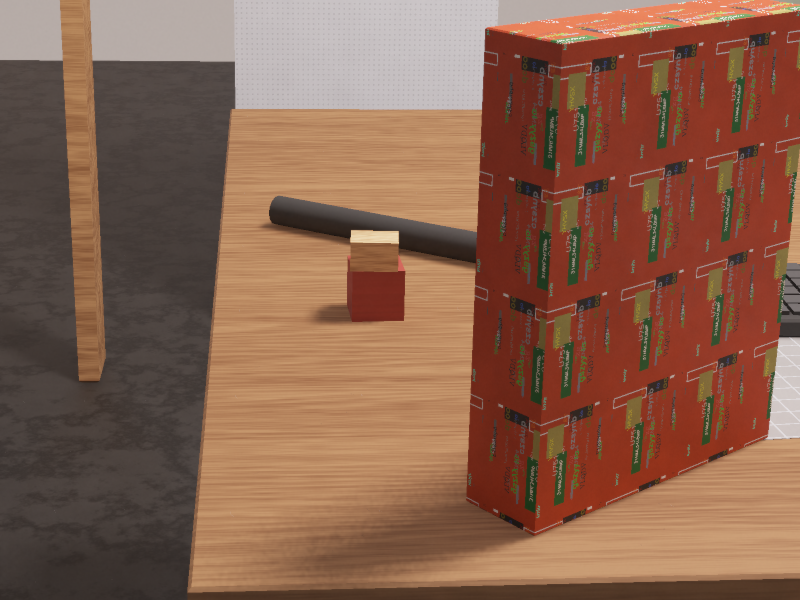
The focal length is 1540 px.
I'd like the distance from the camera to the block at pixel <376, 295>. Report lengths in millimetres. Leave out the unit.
1100
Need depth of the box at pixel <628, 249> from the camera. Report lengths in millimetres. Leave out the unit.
791
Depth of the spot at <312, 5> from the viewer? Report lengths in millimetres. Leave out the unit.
2720
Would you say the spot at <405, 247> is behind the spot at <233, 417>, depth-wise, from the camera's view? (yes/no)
Yes
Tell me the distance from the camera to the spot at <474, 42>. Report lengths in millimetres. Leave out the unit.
2766
